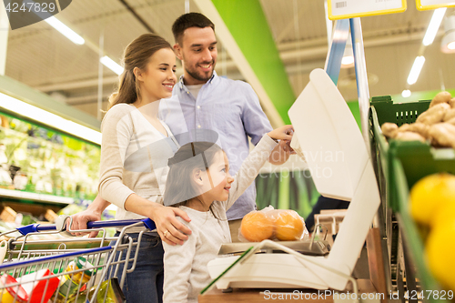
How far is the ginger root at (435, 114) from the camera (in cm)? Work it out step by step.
Edges: (416, 122), (448, 104)
Physical span: about 6.3 cm
Apparent span = sqrt((448 - 416)^2 + (122 - 104)^2) = 37 px
Focal length: about 360 px
Depth = focal length * physical span / apparent span = 360 * 6.3 / 37 = 61.3 cm
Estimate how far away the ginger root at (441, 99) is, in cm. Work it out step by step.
Edges: (429, 104), (451, 97)
Physical span: about 4.7 cm
Apparent span = sqrt((451 - 429)^2 + (104 - 97)^2) = 23 px
Depth = focal length * physical span / apparent span = 360 * 4.7 / 23 = 73.6 cm
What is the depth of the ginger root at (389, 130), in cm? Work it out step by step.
Edges: (381, 128), (398, 128)
Physical span: about 2.8 cm
Apparent span = 398 - 381 = 17 px
Depth = focal length * physical span / apparent span = 360 * 2.8 / 17 = 59.3 cm
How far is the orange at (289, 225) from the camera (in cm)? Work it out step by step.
Edges: (289, 209), (289, 240)
Physical span: about 7.3 cm
Apparent span = 240 - 209 = 31 px
Depth = focal length * physical span / apparent span = 360 * 7.3 / 31 = 84.8 cm
